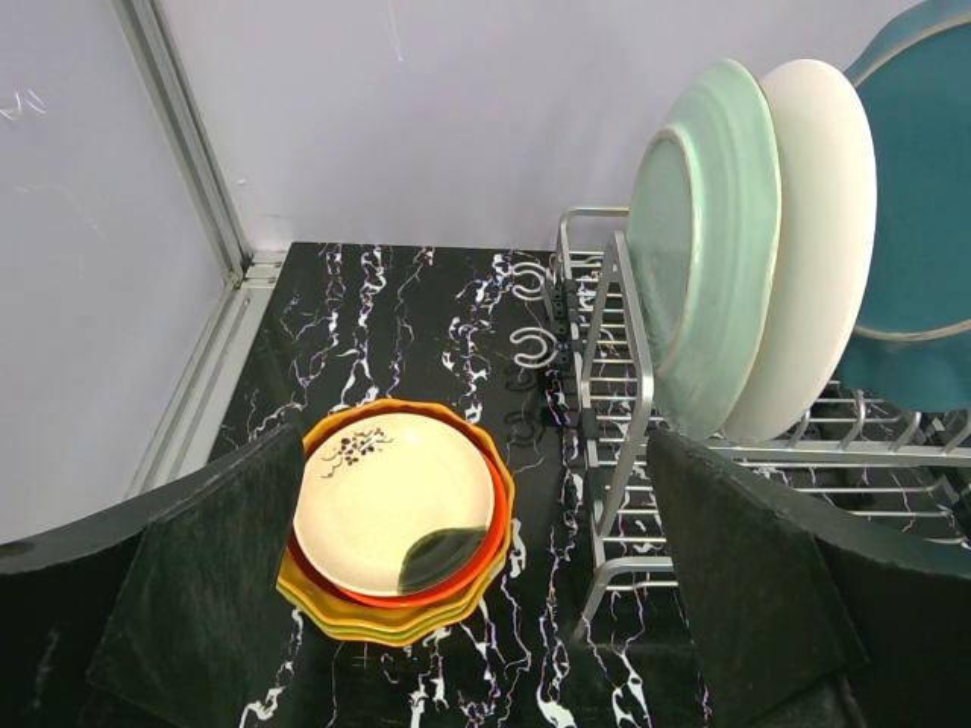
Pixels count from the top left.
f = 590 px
> Does the cream round plate at (396,504) lie on the left-hand or right-hand side of the gripper?
left
> How far is the pale mint green plate at (706,203) in front of your fingers, counting only the direction they point, in centimetres? Number only.
13.9
> Determine the left-right offset of the pale mint green plate at (706,203) from the fingertips. Give it in centimetres.
right by 9.6
